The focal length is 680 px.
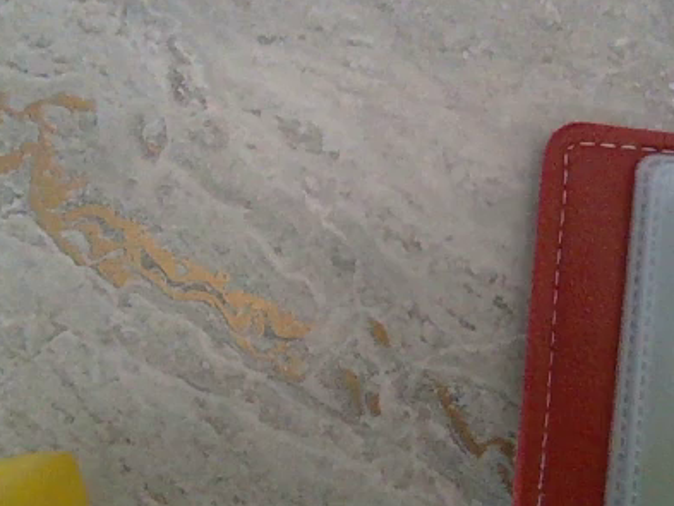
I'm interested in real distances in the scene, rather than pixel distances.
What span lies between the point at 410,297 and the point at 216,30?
0.171 feet

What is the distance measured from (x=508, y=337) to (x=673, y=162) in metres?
0.037

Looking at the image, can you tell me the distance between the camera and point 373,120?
0.105 meters

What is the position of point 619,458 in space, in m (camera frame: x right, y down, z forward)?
(0.043, 0.032, 0.099)

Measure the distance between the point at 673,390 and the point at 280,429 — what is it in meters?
0.061

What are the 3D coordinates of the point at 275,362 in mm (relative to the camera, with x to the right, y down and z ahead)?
(-9, 17, 106)

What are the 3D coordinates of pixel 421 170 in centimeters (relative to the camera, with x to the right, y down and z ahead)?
(1.3, -1.3, 10.4)

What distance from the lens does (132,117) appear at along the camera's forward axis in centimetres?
10.9

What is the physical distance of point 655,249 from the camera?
3.84 inches

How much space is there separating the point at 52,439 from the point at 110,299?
0.024 meters

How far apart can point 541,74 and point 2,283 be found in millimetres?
91

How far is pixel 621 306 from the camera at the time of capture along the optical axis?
99mm

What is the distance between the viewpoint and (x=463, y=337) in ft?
0.338

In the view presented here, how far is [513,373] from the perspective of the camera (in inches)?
4.01

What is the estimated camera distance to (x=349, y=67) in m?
0.105

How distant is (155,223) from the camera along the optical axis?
109 millimetres

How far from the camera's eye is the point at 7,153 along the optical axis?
0.112 metres

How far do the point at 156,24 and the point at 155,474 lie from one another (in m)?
0.071
